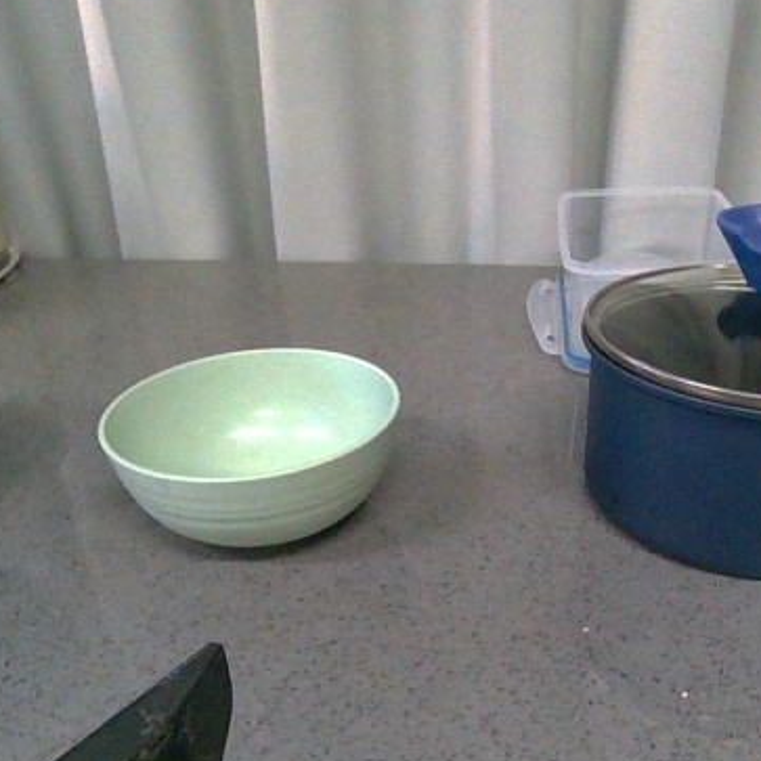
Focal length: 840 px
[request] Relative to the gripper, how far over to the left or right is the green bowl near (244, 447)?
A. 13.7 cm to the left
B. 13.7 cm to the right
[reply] A
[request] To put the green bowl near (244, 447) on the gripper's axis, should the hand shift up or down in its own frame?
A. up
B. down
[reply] B
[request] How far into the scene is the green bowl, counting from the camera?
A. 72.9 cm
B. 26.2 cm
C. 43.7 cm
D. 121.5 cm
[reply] C
